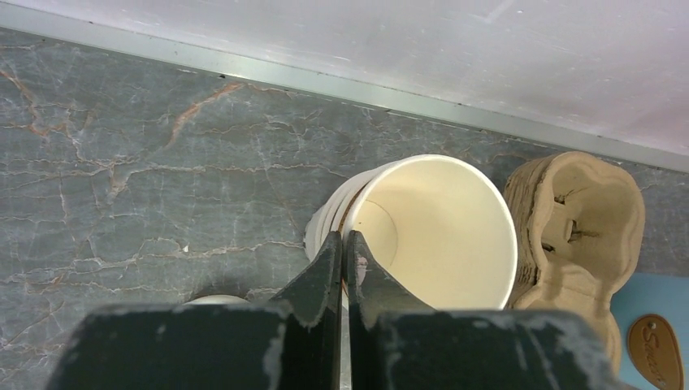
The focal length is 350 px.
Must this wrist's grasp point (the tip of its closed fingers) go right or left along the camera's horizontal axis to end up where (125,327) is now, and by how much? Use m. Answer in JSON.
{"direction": "left", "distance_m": 0.019}

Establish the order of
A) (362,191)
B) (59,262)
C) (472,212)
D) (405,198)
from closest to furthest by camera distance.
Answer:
1. (362,191)
2. (472,212)
3. (405,198)
4. (59,262)

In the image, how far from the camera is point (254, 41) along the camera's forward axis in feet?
0.994

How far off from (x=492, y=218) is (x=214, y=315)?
0.527ft

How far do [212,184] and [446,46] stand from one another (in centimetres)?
22.3

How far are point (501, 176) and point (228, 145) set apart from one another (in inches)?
10.47

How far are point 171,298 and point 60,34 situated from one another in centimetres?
23.7

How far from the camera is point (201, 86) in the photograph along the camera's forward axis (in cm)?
30.6

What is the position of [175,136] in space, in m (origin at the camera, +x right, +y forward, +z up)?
(-0.149, 0.296, 0.050)

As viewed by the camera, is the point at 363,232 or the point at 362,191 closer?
the point at 362,191

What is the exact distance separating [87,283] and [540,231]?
0.351m

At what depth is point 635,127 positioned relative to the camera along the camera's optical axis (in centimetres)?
37.5

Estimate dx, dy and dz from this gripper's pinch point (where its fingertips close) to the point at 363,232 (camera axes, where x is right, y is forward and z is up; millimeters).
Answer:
(10, 67, -4)

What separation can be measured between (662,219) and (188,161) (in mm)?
502

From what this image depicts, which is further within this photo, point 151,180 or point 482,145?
point 482,145

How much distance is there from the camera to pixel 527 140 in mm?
371

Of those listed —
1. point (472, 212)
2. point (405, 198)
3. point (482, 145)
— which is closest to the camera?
point (472, 212)

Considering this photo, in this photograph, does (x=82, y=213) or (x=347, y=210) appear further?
(x=82, y=213)

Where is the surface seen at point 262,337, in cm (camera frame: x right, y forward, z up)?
(-0.8, 3.2, -1.3)

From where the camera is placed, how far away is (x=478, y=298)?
0.561ft

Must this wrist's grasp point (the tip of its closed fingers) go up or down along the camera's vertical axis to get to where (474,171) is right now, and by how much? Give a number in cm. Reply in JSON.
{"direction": "up", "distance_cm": 3.0}

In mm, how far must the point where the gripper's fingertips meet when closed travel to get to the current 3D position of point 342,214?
11

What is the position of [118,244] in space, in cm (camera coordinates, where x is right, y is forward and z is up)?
(-18.5, 27.8, -3.9)

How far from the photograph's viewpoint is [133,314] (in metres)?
0.033

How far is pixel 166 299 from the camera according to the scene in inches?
11.04

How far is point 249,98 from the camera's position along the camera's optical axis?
31.3 cm

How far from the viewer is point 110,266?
0.275 m
